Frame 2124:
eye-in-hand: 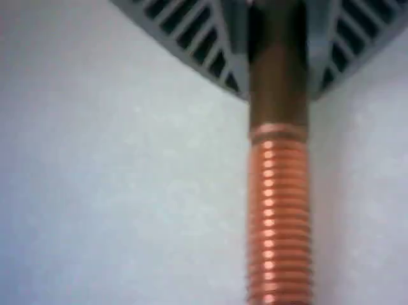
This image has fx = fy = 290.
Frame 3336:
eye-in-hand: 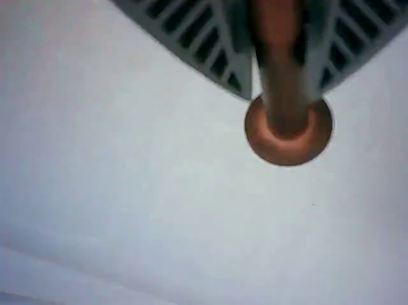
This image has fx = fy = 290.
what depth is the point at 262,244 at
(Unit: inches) 9.7
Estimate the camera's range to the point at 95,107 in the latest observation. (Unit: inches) 11.2
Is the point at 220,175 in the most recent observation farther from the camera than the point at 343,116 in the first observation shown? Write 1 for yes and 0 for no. 1
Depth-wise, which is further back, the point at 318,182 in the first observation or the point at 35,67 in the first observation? point at 318,182 in the first observation
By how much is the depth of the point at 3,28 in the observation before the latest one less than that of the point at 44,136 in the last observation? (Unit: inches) 7.1
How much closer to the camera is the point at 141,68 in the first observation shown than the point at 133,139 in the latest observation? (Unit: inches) 6.0
